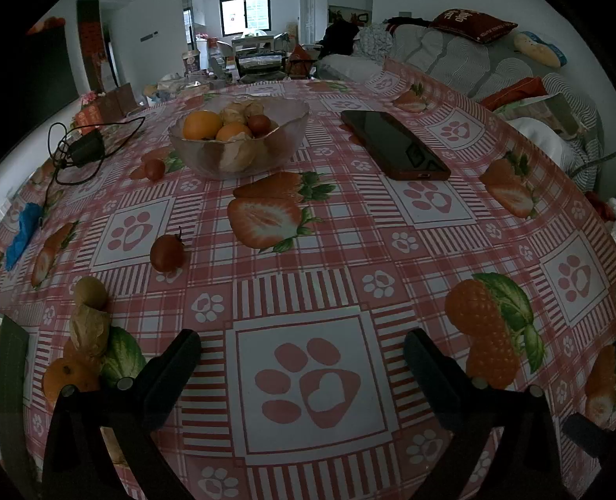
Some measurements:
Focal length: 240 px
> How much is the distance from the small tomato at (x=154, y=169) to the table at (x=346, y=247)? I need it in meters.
About 0.194 m.
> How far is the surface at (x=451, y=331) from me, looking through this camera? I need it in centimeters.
About 11.2 cm.
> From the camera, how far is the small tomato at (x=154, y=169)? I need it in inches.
About 7.5 in.
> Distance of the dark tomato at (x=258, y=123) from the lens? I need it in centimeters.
About 19.1 cm.
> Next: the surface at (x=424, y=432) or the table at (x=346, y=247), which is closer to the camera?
The surface at (x=424, y=432).
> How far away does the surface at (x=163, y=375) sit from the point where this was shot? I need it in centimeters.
About 6.4 cm.
